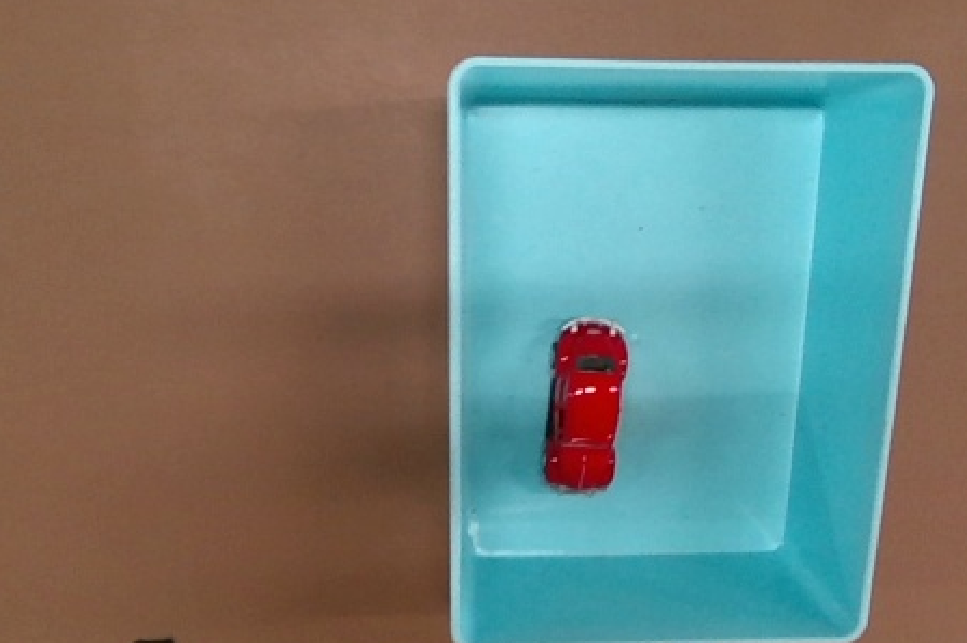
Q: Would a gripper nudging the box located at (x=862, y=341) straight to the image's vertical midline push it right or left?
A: left
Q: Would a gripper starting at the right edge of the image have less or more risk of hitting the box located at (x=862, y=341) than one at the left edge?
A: more
